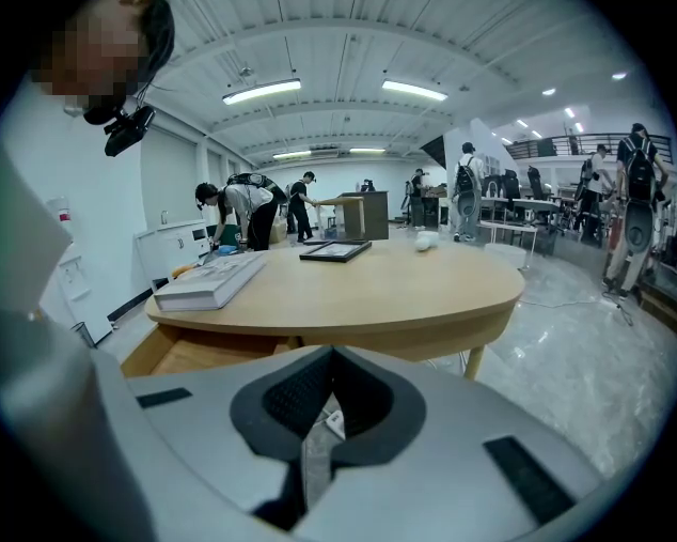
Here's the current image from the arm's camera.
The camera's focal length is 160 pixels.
Which of these two is further from the camera: pixel (276, 173), pixel (217, 342)? Reply in plain English.
Between pixel (276, 173) and pixel (217, 342), the greater distance from the camera belongs to pixel (276, 173).

Quick check: how far is pixel (377, 121) from pixel (217, 342) in mm? Roughly is fine. Reply in plain English.
From pixel (377, 121) to pixel (217, 342) it is 4976 millimetres.

Which of pixel (235, 132) and pixel (315, 272) is at the greater distance from the camera? Reply in plain English.
Checking pixel (235, 132) against pixel (315, 272), the farther from the camera turns out to be pixel (235, 132).

Taking depth into account, what's the distance between pixel (315, 272) and pixel (346, 282) in mm? Roughly is fine. Reply in plain English.
Going straight from pixel (315, 272) to pixel (346, 282) covers 96 millimetres.

pixel (346, 282) further than 100 millimetres from cam
Return a boolean.
True

the depth at pixel (377, 121) in mm? Roughly is fine. Reply in plain English.
The z-distance from the camera to pixel (377, 121) is 3097 millimetres.

How far into the scene is pixel (386, 277), counting from the camera in mm? Roughly is fine. Reply in plain English.
Pixel (386, 277) is at a depth of 304 millimetres.

Next, the distance between pixel (276, 173) and pixel (235, 132). (in mm) Roughly is fine. Reply in plain English.
In the real scene, pixel (276, 173) and pixel (235, 132) are separated by 1936 millimetres, point to point.

